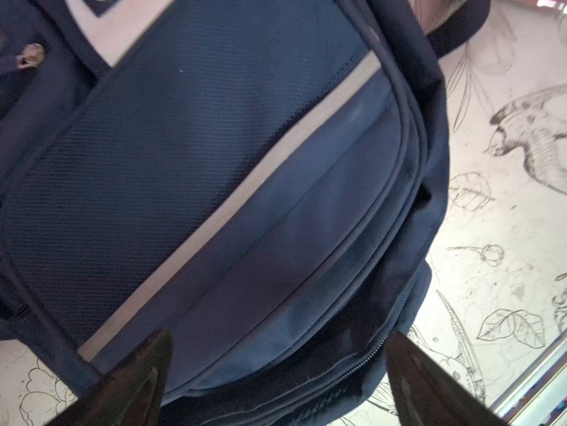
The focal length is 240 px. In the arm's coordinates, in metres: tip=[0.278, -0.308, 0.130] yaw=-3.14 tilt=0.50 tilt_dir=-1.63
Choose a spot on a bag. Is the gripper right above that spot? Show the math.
Bag: at (209, 190)
Where the gripper would land: (273, 313)
Gap right in the picture ~ -0.034 m
Gap up in the picture ~ 0.061 m
Picture right, in the arm's axes = (cos(yaw), sin(yaw)) = (cos(-3.14), sin(-3.14)) = (-1.000, -0.002)
Picture up, in the arm's axes = (-sin(yaw), cos(yaw)) = (0.002, -1.000)
Move = gap right * picture right + gap up * picture up = -0.034 * (-1.000, -0.002) + 0.061 * (0.002, -1.000) = (0.034, -0.061) m
Goal = tip + move = (0.278, -0.308) + (0.034, -0.061) = (0.312, -0.369) m
Length of the move = sqrt(0.034**2 + (-0.061)**2) = 0.070 m
Lined up (within 0.02 m)? 0.070 >= 0.02, so no
